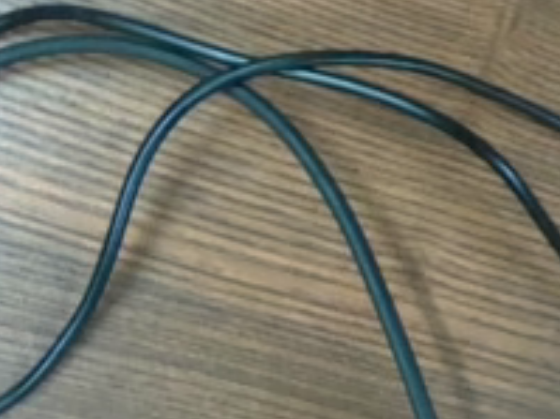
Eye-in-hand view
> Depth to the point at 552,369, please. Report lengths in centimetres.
22.5 centimetres
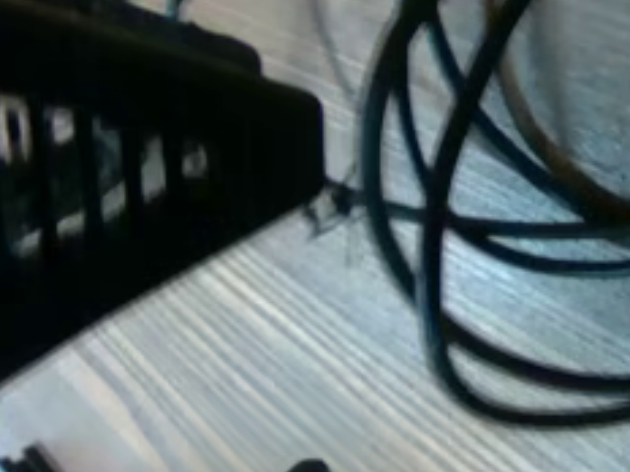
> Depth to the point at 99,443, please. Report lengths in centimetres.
45.5 centimetres
